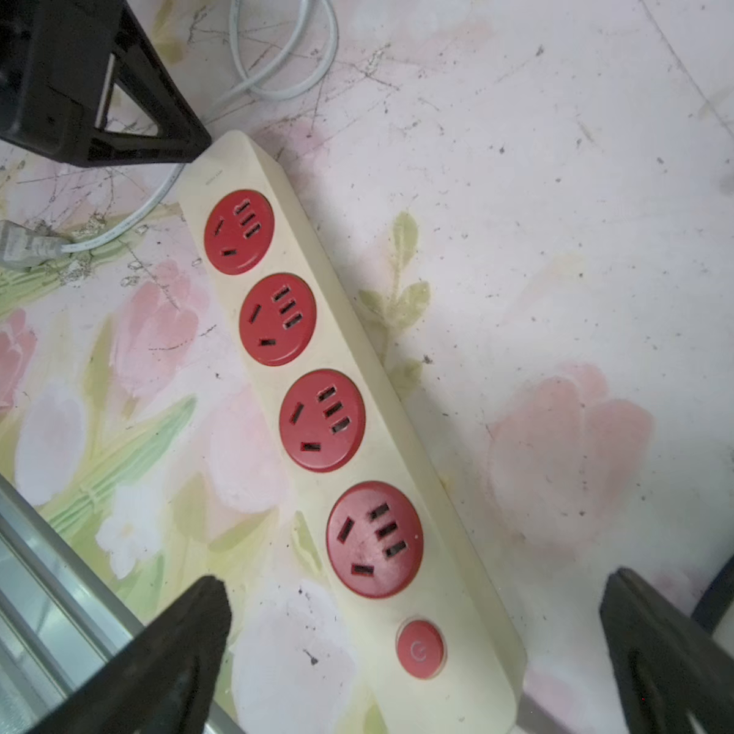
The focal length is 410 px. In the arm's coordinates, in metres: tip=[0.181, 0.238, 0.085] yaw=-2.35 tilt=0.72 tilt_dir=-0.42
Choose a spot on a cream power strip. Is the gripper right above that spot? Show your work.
Cream power strip: at (438, 646)
Spot straight below the gripper: (453, 546)
Offset right in the picture: about -0.005 m
Offset up in the picture: about -0.029 m
Picture right, in the arm's axes = (cos(yaw), sin(yaw)) = (cos(-2.35), sin(-2.35)) = (-0.703, -0.711)
Picture up, in the arm's axes = (-sin(yaw), cos(yaw)) = (0.711, -0.703)
Move = offset right * picture right + offset up * picture up = -0.005 * (-0.703, -0.711) + (-0.029) * (0.711, -0.703) = (-0.017, 0.024) m
Target = tip + move = (0.181, 0.238) + (-0.017, 0.024) = (0.164, 0.262) m
Distance to move = sqrt((-0.017)^2 + 0.024^2) = 0.029 m
Lined up (within 0.02 m)? 0.029 >= 0.02, so no
